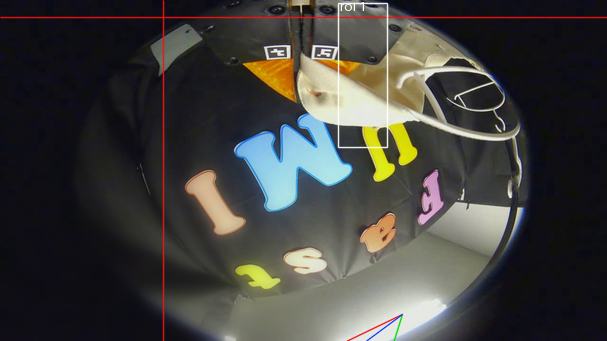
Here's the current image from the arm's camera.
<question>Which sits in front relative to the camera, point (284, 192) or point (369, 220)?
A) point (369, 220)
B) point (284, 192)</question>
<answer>B</answer>
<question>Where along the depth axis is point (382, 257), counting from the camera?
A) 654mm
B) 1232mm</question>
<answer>A</answer>
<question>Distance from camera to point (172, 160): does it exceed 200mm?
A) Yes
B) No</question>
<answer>A</answer>
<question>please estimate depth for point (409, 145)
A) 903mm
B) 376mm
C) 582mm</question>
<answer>C</answer>
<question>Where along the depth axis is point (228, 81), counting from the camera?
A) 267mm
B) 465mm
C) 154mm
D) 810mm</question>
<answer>B</answer>
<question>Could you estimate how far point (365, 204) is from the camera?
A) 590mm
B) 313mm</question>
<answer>A</answer>
